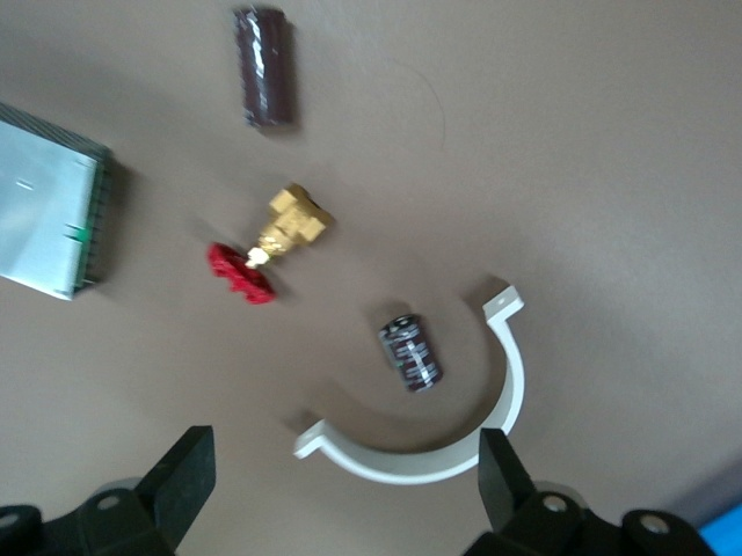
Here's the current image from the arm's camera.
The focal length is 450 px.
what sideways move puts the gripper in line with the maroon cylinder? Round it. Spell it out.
five centimetres left
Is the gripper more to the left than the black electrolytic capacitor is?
yes
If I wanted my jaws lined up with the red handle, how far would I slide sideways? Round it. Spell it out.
seven centimetres left
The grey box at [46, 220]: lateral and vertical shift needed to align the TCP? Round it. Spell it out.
nineteen centimetres left; nine centimetres up
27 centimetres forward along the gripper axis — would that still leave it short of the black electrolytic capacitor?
no
